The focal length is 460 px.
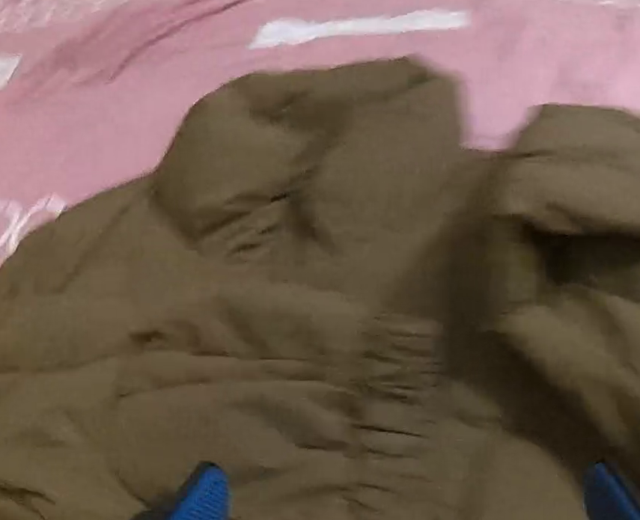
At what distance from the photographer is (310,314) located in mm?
220

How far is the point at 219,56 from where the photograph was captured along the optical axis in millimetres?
466

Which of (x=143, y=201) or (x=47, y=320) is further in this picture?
(x=143, y=201)

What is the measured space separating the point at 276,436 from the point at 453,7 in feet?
1.658

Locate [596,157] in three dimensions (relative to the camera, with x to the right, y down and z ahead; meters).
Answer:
(0.131, -0.055, 0.192)

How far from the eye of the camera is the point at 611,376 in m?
0.148

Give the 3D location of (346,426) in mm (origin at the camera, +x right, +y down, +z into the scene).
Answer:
(10, 71, 188)

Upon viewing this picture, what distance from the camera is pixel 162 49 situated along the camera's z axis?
0.493m

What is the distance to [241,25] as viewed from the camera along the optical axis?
0.502m

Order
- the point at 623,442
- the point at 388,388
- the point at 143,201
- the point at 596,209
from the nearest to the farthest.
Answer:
the point at 623,442, the point at 596,209, the point at 388,388, the point at 143,201

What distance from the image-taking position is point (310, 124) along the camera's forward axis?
0.308 m

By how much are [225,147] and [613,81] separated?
1.177 ft

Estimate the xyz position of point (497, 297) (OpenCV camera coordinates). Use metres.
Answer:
(0.072, 0.014, 0.178)

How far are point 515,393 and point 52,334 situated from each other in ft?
0.762

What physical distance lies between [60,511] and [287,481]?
0.116 metres

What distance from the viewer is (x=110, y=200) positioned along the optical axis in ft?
0.849

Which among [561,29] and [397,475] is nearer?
[397,475]

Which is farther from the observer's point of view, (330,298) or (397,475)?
(330,298)

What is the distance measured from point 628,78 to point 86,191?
51.8cm

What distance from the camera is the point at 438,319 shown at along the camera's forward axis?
20.8 centimetres

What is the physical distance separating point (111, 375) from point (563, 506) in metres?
0.218

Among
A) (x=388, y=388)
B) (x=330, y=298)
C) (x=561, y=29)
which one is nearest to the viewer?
(x=388, y=388)

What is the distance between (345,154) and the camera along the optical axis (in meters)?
0.287
